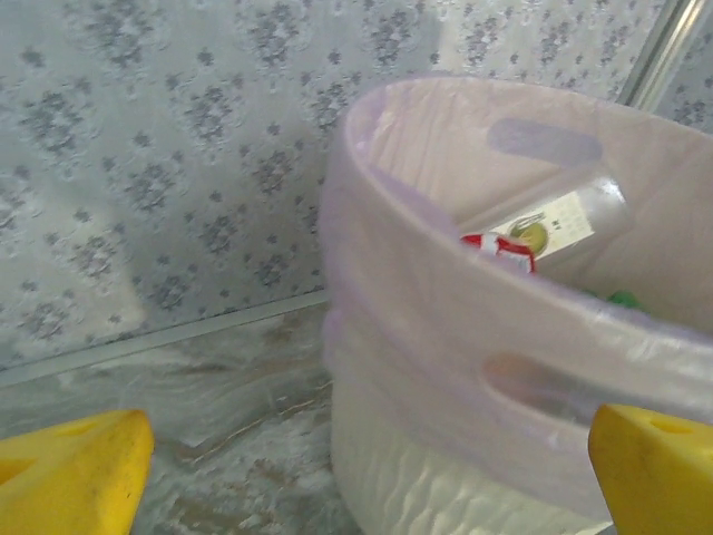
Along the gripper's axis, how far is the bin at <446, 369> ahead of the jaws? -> 7.2 cm
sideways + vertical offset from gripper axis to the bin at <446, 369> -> 3.2 cm to the right, then 4.0 cm down
